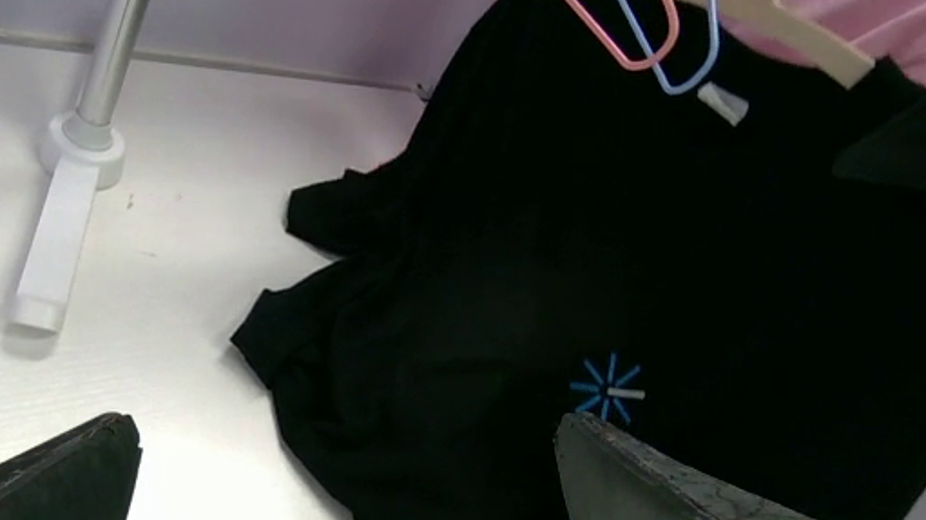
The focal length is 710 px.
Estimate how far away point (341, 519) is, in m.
0.45
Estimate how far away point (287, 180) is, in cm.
65.1
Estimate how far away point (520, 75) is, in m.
0.51
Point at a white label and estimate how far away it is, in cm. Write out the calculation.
Location: (727, 104)
Endpoints: (704, 85), (744, 117)
Span in the image = sqrt((744 - 704)^2 + (117 - 85)^2) = 51 px
Physical span ≈ 3.1 cm
Distance from the camera = focal length * physical span / span in the image = 710 * 3.1 / 51 = 43.2 cm
